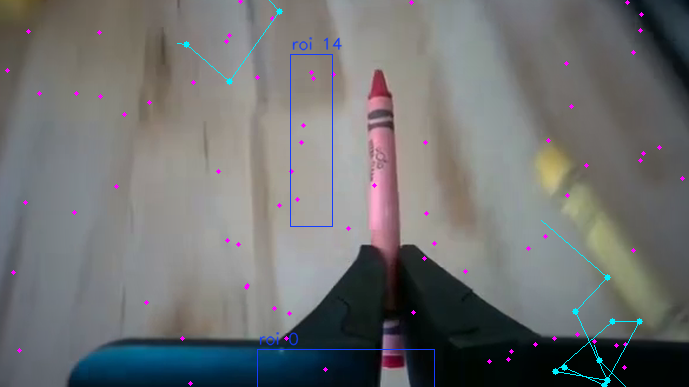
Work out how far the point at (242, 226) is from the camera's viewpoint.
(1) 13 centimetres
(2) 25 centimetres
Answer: (1)
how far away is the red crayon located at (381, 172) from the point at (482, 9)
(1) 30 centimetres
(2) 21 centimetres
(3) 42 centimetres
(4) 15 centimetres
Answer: (4)
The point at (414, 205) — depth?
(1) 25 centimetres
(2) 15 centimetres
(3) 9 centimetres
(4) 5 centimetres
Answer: (2)
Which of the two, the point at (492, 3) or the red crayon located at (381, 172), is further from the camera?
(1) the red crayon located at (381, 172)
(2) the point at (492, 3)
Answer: (2)
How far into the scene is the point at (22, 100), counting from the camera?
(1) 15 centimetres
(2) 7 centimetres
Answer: (1)
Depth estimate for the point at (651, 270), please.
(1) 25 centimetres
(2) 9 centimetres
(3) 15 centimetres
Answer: (3)
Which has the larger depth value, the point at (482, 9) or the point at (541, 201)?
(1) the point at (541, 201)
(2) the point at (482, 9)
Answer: (2)
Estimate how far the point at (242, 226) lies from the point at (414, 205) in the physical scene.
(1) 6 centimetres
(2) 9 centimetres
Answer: (1)
